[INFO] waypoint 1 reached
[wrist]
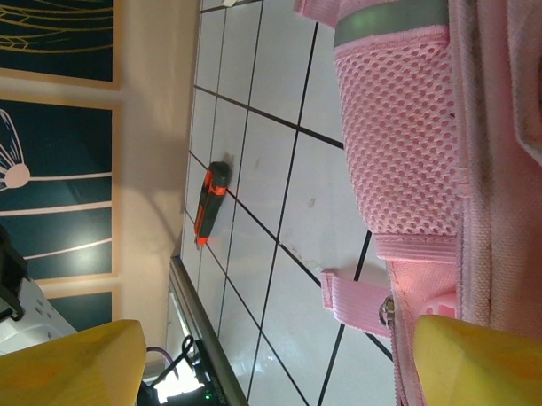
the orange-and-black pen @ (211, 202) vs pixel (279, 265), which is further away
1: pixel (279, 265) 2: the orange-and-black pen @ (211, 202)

2

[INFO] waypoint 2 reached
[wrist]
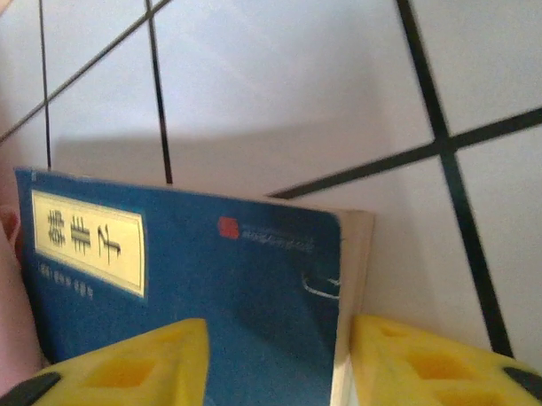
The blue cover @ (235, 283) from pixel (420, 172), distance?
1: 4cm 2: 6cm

2

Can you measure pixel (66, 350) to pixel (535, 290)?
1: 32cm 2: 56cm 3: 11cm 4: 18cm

4

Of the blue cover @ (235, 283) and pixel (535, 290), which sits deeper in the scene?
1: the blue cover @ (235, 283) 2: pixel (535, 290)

1

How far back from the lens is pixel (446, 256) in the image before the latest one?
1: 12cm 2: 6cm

1

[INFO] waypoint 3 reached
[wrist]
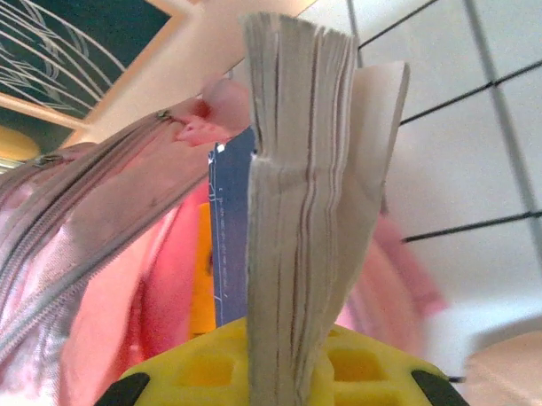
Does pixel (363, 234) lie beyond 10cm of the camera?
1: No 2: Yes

1

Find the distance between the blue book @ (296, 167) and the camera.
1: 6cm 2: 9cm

1

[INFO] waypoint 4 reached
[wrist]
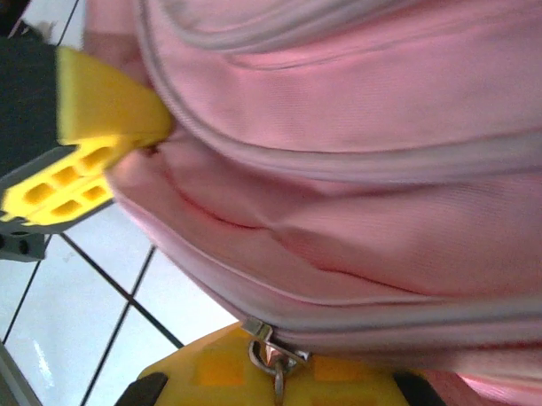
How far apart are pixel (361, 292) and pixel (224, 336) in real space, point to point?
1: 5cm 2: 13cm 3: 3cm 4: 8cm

3

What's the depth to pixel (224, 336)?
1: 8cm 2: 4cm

1

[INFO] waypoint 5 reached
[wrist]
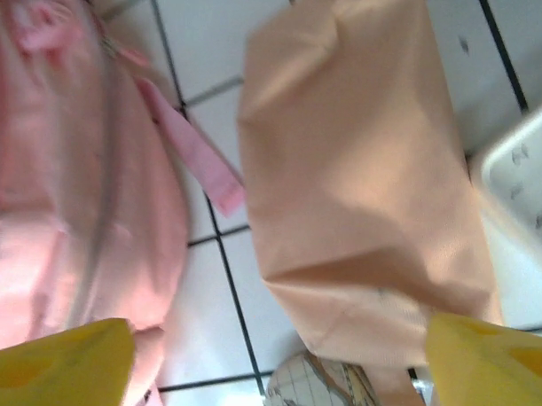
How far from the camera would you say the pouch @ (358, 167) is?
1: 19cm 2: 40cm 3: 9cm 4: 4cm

1

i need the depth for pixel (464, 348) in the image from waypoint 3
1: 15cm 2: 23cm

2

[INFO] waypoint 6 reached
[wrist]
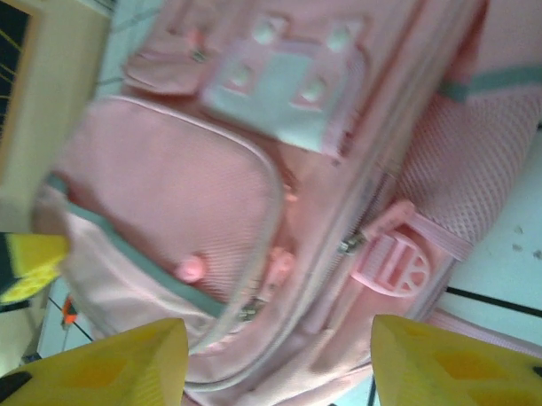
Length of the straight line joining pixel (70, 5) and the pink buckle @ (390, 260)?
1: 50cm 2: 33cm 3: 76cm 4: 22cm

3

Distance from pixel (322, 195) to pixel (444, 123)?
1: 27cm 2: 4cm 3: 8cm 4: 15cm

3

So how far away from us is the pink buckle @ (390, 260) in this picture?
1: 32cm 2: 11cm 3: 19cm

3

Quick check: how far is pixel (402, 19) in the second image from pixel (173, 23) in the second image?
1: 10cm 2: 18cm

1

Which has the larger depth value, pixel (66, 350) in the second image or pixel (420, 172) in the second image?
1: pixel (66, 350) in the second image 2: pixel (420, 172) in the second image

1

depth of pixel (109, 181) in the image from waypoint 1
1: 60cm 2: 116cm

1

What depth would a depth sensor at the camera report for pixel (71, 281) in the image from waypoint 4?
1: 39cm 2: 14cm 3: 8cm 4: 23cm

4

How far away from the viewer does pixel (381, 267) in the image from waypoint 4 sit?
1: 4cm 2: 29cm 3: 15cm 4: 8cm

4

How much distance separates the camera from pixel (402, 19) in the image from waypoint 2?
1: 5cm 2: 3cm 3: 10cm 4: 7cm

3

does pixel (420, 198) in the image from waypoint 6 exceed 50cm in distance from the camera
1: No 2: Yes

1

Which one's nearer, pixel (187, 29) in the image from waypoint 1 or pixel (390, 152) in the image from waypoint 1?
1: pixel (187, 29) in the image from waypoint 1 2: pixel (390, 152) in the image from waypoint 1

2

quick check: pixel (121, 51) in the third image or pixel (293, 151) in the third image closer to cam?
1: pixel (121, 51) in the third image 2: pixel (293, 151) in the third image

2

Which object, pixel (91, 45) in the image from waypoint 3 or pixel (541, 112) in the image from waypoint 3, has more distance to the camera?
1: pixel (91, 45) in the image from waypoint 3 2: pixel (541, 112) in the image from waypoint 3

1

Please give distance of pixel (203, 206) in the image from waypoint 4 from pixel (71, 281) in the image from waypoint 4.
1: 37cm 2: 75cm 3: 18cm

3

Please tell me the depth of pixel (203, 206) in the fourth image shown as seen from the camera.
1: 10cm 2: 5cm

1

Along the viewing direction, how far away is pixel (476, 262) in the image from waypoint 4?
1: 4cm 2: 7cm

2

